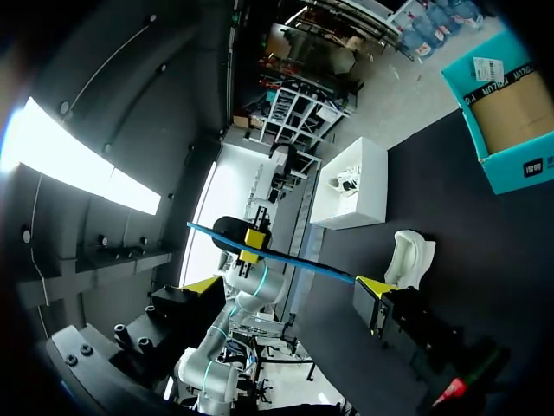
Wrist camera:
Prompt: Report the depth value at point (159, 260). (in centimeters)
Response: 340.6

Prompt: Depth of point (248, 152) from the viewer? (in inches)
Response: 199.6

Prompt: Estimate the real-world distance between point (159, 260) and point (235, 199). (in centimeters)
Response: 260.4

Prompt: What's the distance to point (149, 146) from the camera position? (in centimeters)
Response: 243.2

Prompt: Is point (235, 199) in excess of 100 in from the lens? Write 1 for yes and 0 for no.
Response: 1

